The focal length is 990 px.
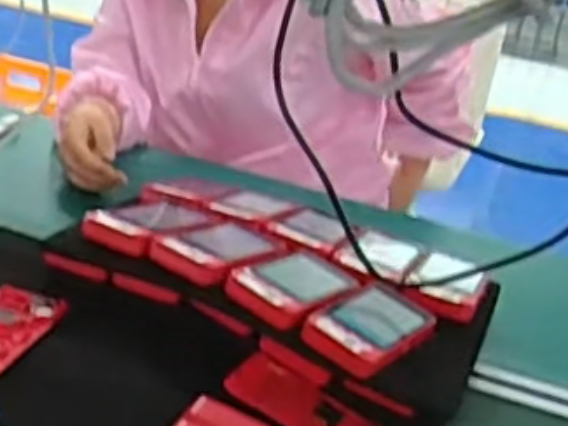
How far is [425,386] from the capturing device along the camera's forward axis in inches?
30.72

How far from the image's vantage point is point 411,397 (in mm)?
775

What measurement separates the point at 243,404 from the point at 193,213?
0.243 meters

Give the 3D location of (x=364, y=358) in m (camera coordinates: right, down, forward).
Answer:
(0.058, 0.107, 0.728)

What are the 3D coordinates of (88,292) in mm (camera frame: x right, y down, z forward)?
(-165, 67, 826)

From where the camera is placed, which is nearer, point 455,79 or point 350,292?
point 350,292

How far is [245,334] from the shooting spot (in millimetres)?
796

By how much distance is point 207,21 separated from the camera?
133.6 centimetres

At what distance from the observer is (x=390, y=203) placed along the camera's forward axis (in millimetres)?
1514

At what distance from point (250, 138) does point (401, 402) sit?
0.639m

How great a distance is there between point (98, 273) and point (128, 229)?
0.154ft

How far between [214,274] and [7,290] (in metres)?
0.174

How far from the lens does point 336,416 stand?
743 millimetres

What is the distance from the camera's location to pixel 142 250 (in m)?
0.791

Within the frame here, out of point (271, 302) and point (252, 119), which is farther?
point (252, 119)

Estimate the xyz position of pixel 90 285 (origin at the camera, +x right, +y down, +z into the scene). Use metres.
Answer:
(-0.165, 0.062, 0.833)

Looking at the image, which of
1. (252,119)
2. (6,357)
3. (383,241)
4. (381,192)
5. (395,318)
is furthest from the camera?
(381,192)

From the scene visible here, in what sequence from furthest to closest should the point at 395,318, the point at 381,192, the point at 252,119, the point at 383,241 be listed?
the point at 381,192, the point at 252,119, the point at 383,241, the point at 395,318

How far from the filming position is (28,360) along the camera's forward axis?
2.331 ft

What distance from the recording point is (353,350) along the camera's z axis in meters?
0.729

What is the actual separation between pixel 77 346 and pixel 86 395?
0.063 meters

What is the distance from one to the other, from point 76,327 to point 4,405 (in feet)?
0.387

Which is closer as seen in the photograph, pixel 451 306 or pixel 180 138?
pixel 451 306
